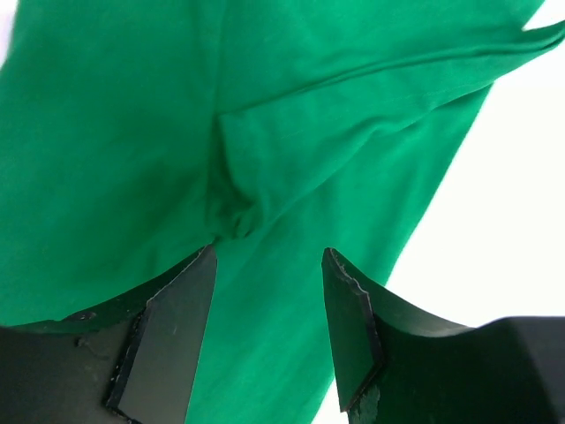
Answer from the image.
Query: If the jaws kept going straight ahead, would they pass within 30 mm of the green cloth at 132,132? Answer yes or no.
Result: no
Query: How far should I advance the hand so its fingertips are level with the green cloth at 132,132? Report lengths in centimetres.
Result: 4 cm
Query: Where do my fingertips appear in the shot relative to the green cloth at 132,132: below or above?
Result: below
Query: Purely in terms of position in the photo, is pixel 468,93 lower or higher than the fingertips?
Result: higher
